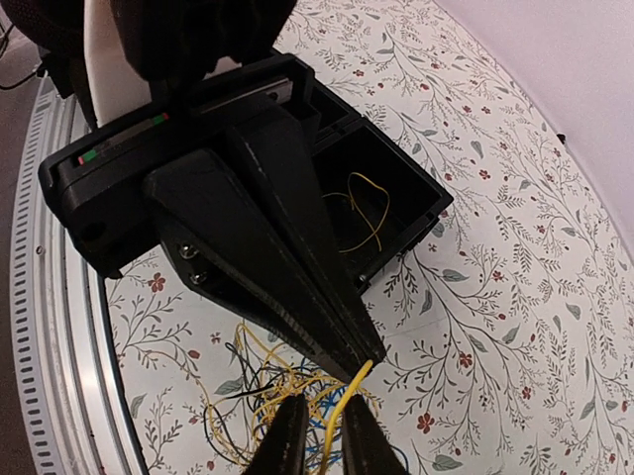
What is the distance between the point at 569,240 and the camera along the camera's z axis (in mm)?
382

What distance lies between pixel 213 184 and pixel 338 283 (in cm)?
4.2

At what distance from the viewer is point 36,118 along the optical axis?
374 mm

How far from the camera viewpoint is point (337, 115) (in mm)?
332

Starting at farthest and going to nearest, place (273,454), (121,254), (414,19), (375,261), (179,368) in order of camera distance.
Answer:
(414,19)
(179,368)
(375,261)
(121,254)
(273,454)

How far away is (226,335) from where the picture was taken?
0.290 m

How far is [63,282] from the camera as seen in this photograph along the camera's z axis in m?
0.287

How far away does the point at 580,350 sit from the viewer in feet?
1.034

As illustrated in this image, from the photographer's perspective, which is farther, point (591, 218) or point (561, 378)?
point (591, 218)

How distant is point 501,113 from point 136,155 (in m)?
0.557

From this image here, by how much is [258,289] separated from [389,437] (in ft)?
0.858

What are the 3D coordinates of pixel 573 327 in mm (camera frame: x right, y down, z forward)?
(318, 115, 328)

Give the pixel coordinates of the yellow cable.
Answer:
[352, 387]

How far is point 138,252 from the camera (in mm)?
120

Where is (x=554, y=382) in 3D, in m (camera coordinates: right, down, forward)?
(0.271, 0.169, 0.297)

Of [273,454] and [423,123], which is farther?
[423,123]

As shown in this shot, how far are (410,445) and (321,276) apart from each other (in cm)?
26.6

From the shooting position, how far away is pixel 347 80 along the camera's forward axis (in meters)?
0.454
